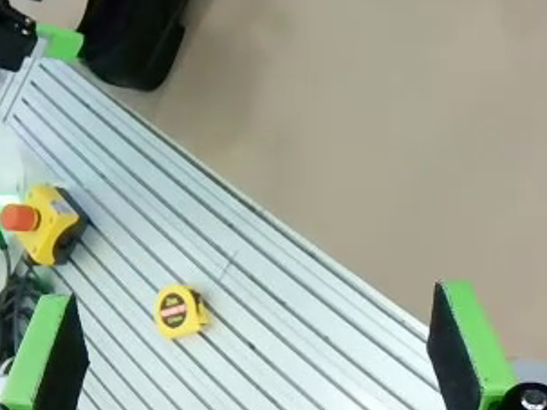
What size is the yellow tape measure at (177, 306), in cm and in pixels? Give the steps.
Physical size ≈ 6.1 cm
Opposite edges: (168, 285), (189, 335)
Size in the image = √((189 - 168)² + (335 - 285)²) = 54 px
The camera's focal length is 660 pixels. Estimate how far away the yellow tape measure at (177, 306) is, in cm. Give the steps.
Depth = focal length × physical size / size in the image = 660 × 6.1 / 54 = 74.6 cm
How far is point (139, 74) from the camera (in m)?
0.60
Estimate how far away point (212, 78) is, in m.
0.60
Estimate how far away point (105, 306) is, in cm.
80.0
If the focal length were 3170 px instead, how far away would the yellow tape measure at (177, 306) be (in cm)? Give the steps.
Depth = focal length × physical size / size in the image = 3170 × 6.1 / 54 = 358.1 cm
